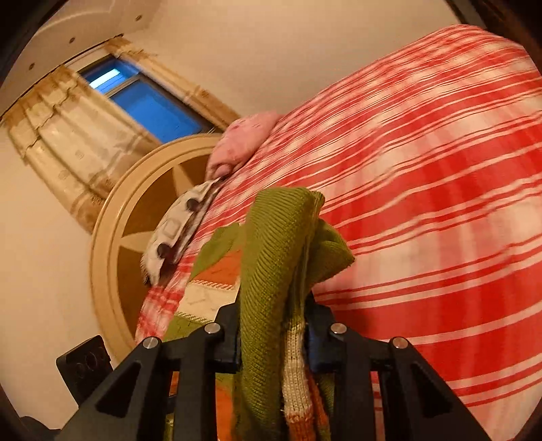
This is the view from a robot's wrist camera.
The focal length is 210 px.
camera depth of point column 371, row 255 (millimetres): 217
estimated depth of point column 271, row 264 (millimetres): 78
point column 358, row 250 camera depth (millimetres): 235
